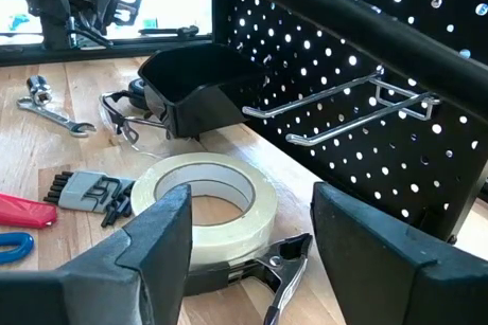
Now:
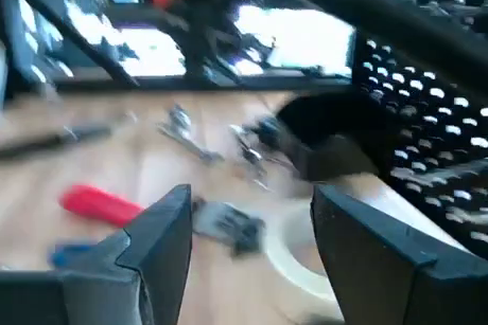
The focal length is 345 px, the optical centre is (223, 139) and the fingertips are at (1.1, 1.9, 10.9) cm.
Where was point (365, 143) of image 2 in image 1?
[230, 93]
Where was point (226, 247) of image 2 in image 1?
[96, 216]
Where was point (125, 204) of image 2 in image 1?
out of view
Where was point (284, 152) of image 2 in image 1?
[153, 112]
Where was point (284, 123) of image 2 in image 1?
[147, 79]
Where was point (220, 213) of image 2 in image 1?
[88, 183]
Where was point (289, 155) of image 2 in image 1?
[157, 113]
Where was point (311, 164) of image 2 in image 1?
[178, 119]
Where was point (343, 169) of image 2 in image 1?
[214, 122]
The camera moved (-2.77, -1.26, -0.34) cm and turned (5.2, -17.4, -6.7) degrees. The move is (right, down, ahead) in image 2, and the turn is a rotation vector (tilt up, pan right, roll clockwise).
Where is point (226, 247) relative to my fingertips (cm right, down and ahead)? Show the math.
In image 1: (96, 216)
Lens distortion: small
Without the rotation = (96, 216) rotated by (-5.2, 17.4, 6.7) degrees = (195, 235)
Shift in x = 195 - 226 = -31 px
Pixels from centre = 195 - 223 = -28 px
Depth = (focal length · move right - pixels from centre · move ahead) / shift = (345 · (-2.77) - (-28) · (-0.34)) / (-31) = (-955.65 - 9.52) / (-31) = -965.17 / (-31) = 31.1 cm
Right of the camera = (x - centre x) · depth / focal length = (226 - 223) · 31.1 / 345 = 0.3 cm
Down from the camera = (y - centre y) · depth / focal length = (247 - 139) · 31.1 / 345 = 9.7 cm
From the fingertips = (right, down, depth) - fingertips = (0.3, 9.7, 31.1) - (1.1, 1.9, 10.9) = (-0.8, 7.8, 20.2) cm
Would closing now pinch that exact spot? no
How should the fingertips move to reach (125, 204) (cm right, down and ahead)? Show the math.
In image 1: out of view, so can't triangulate
Estimated depth ≈ 34.6 cm
Right of the camera = (x - centre x) · depth / focal length = (125 - 223) · 34.6 / 345 = -9.8 cm
Down from the camera = (y - centre y) · depth / focal length = (204 - 139) · 34.6 / 345 = 6.5 cm
From the fingertips = (right, down, depth) - fingertips = (-9.8, 6.5, 34.6) - (1.1, 1.9, 10.9) = (-10.9, 4.6, 23.7) cm
Would closing now pinch that exact spot? no
